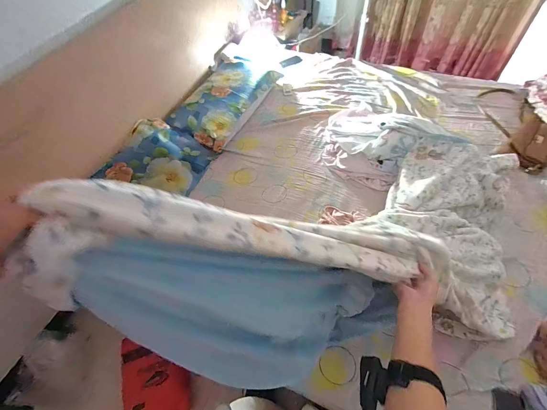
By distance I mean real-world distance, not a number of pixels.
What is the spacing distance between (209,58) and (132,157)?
118.3cm

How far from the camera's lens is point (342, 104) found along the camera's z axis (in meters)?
1.543

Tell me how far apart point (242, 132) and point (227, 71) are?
1.556 feet

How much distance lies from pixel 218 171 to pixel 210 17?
1.196m

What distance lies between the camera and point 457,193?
994 millimetres

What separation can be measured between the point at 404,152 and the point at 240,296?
0.947m

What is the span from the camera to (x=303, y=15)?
7.764 ft

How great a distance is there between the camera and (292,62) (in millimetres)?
1827

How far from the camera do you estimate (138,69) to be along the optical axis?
1680 mm

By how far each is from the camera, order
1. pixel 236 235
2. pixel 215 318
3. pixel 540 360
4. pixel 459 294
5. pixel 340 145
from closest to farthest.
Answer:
pixel 236 235 → pixel 215 318 → pixel 459 294 → pixel 540 360 → pixel 340 145

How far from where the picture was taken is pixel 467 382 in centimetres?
80.2

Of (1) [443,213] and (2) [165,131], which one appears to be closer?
(1) [443,213]

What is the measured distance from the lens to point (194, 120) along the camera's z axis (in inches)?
55.56

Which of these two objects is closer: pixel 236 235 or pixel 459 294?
pixel 236 235

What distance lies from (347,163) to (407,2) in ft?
6.158

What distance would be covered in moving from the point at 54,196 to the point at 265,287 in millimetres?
482

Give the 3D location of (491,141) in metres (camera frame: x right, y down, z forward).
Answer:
(1.084, -0.315, 1.322)

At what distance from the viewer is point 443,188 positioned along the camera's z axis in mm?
996

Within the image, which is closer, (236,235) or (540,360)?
(236,235)

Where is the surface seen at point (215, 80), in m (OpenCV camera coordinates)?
(-0.346, -0.744, 1.585)

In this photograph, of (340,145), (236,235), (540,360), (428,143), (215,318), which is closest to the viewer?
(236,235)

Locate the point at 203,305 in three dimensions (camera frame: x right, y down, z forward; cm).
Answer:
(-15.5, 22.5, 59.5)

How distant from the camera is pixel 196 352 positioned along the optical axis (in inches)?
23.12
